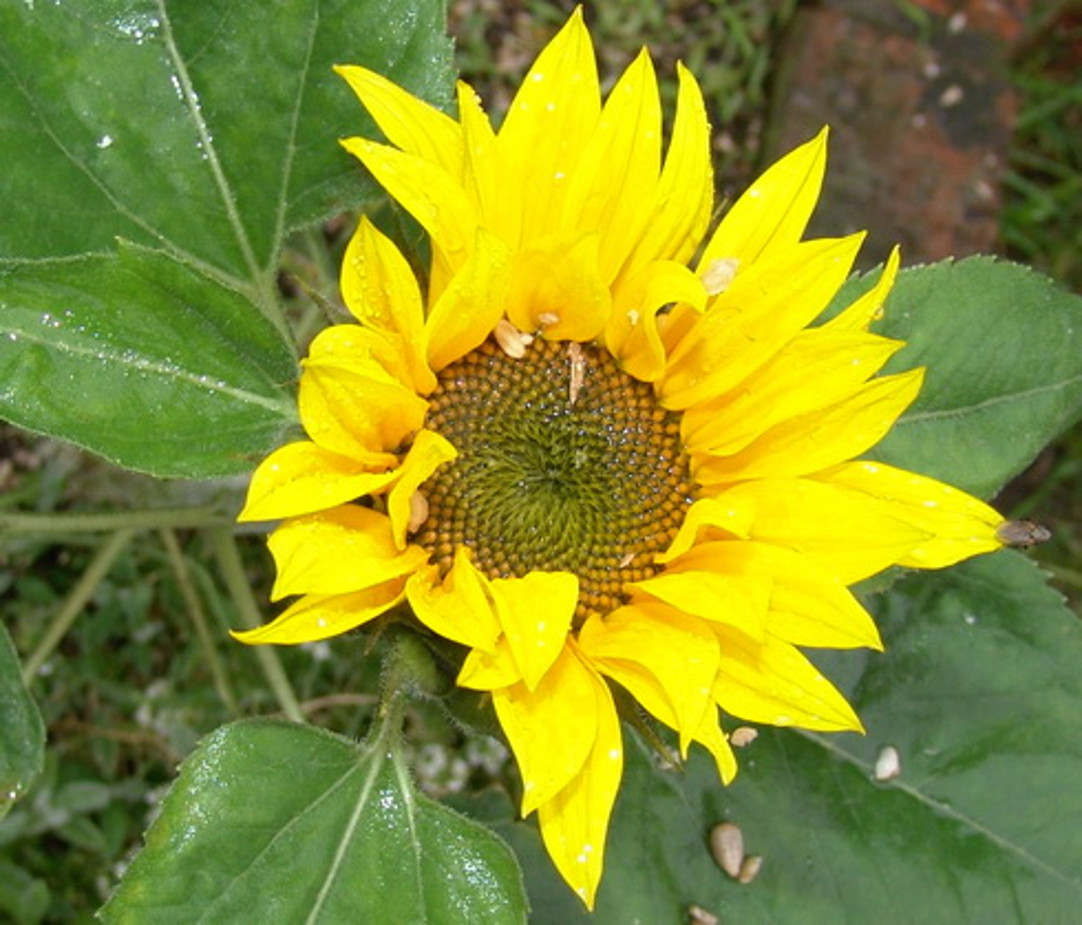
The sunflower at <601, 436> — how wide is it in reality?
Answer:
5.2 in
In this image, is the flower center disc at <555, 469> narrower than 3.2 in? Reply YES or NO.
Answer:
YES
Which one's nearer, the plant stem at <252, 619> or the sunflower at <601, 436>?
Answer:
the sunflower
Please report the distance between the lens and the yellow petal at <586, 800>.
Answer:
16.0 in
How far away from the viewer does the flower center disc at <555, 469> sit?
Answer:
17.2 in
